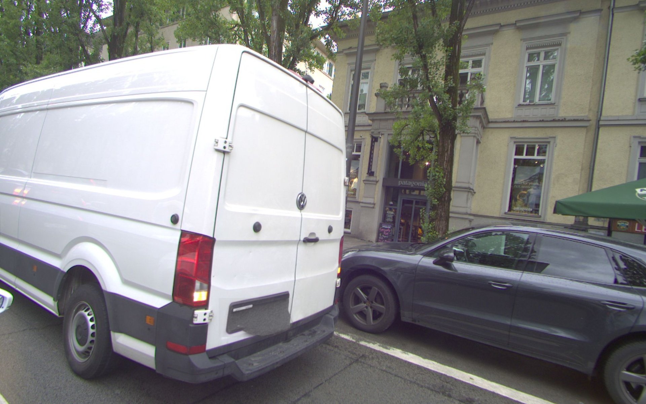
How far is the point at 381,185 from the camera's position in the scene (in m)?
14.8

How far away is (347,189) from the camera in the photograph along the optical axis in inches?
137

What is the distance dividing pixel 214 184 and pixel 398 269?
2.80 meters

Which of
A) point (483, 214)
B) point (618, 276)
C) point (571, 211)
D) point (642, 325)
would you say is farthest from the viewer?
point (483, 214)

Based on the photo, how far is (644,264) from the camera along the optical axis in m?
3.18

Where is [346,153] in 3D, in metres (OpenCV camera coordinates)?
(0.23, -0.57, 3.40)

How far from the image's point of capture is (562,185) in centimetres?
1276

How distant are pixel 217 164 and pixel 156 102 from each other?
82 cm

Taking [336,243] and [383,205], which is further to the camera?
[383,205]

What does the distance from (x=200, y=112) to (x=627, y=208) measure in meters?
8.05

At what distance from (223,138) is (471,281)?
3081 millimetres

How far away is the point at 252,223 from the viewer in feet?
7.47

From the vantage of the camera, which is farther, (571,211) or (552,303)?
(571,211)

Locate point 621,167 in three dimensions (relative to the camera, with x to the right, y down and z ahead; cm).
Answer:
(1064, -151, 1187)

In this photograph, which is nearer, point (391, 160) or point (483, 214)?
point (483, 214)

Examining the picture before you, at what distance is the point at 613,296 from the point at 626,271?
34 centimetres

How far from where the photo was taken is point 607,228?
1201 centimetres

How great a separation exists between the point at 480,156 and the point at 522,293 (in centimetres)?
1216

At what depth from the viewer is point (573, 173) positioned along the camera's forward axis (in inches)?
495

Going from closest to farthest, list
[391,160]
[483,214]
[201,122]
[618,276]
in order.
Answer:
[201,122]
[618,276]
[483,214]
[391,160]

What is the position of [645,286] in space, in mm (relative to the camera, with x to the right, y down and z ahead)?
(3023, 685, 3127)

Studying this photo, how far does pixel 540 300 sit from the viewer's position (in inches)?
135

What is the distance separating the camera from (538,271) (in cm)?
355
